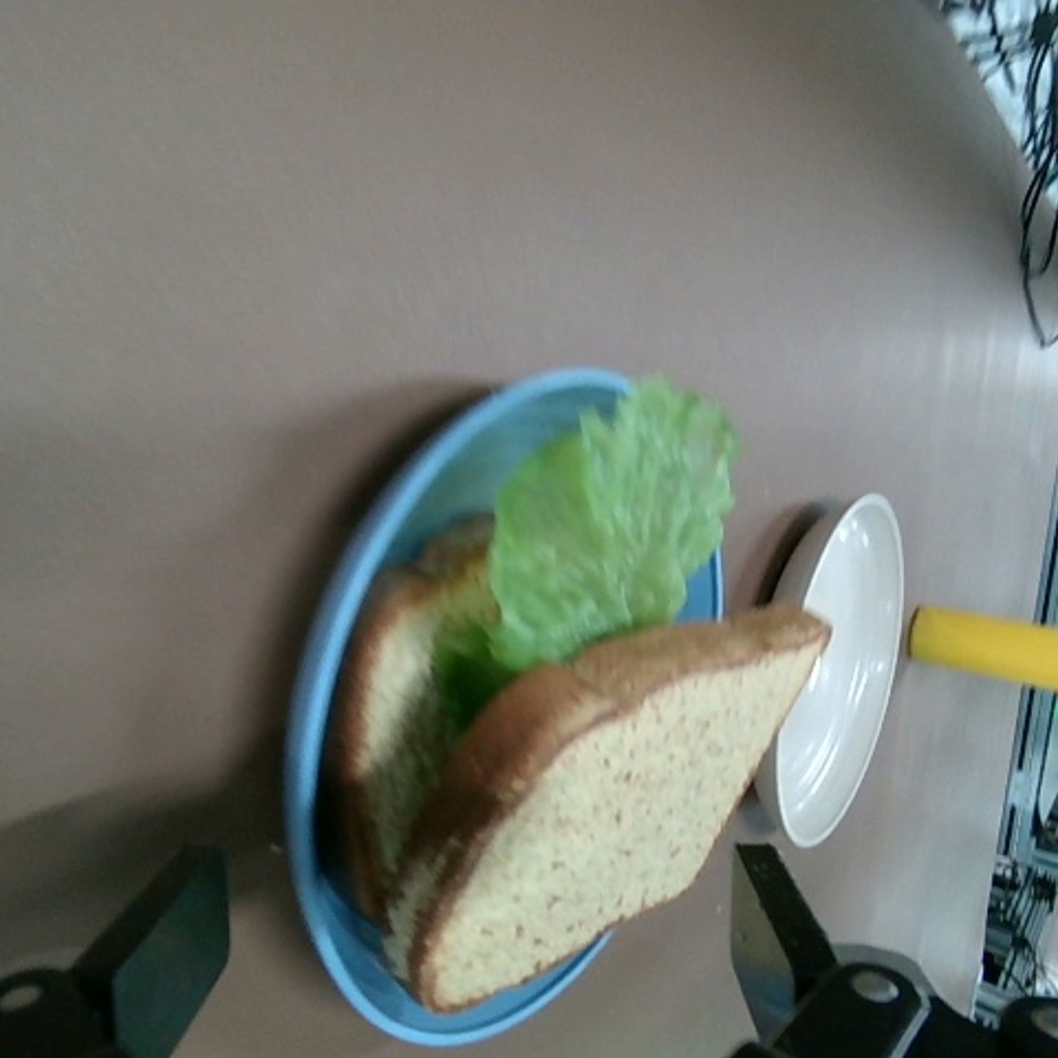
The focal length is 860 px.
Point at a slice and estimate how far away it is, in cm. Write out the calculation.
Position in the image: (580, 805)
Edges: (466, 1005), (679, 627)
Apparent span = √((679 − 466)² + (1005 − 627)²) = 434 px
Actual span ≈ 10.8 cm
Depth = focal length × actual span ÷ apparent span = 860 × 10.8 ÷ 434 = 21.4 cm
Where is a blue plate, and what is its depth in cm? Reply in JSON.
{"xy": [452, 479], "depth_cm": 22.0}
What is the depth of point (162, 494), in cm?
17.5
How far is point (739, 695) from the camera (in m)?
0.237
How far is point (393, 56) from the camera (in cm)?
20.6
